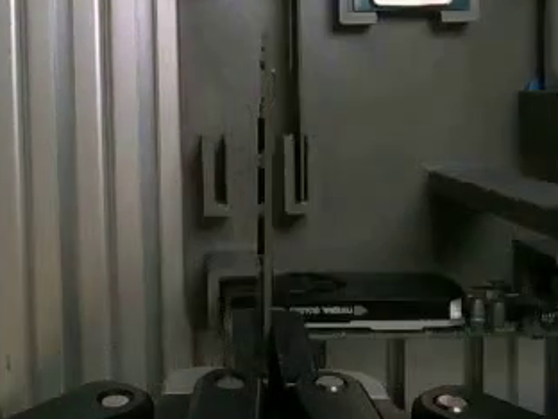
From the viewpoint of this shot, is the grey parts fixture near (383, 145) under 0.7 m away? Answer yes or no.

Yes

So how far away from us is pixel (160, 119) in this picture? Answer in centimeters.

33.2 cm

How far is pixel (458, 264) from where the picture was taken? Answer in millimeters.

354 mm

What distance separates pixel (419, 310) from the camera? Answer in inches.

10.9 in

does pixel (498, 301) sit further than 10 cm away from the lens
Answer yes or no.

Yes

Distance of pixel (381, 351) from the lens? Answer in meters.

0.365 m

